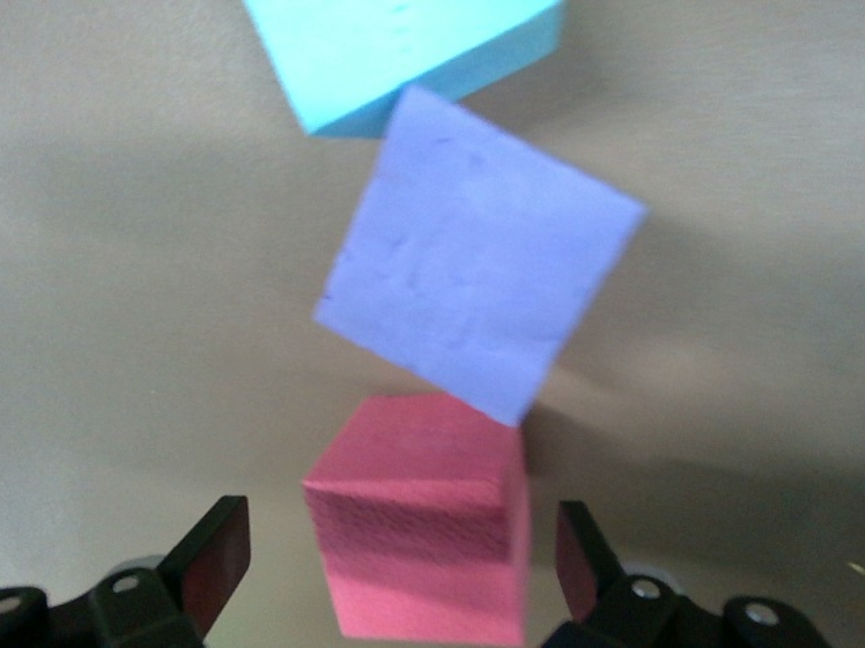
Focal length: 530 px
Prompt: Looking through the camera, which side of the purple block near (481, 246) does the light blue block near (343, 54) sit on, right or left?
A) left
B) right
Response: A

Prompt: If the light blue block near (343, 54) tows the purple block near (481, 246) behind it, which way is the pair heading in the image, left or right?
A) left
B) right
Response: A

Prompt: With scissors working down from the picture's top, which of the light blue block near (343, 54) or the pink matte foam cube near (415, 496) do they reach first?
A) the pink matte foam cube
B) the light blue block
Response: B

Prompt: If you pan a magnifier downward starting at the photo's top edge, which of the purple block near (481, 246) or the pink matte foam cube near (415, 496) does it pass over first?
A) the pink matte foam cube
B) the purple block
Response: B

